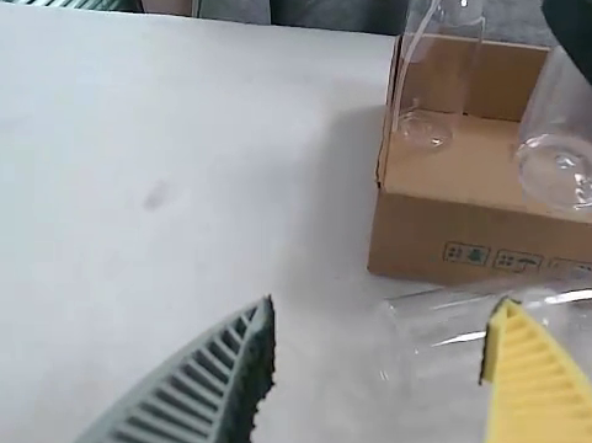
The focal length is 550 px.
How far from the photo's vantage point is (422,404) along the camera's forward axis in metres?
0.25

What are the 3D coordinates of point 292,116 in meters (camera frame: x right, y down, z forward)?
(-0.003, -0.074, 0.388)

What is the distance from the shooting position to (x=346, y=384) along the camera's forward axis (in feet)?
0.83

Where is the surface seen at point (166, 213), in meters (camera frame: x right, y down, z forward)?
(-0.075, -0.005, 0.324)

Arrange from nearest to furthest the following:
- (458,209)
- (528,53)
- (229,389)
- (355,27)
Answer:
(229,389) → (458,209) → (528,53) → (355,27)

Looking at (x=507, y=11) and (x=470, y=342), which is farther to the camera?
(x=507, y=11)

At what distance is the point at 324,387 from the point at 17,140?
10.47 inches

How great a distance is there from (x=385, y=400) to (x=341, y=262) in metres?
0.08

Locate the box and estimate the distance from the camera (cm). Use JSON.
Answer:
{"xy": [495, 246], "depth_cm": 26.1}

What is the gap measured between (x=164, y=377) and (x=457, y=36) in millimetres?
271

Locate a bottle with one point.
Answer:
(544, 327)

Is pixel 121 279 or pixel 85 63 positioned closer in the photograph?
pixel 121 279

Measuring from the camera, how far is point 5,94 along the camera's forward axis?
16.41 inches

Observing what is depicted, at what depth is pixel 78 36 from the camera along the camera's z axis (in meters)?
0.47

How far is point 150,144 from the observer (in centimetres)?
36.8

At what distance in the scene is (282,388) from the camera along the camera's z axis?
255mm

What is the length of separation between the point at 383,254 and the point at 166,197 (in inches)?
5.31

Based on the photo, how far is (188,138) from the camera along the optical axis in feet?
1.22

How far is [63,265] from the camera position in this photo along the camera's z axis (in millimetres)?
299
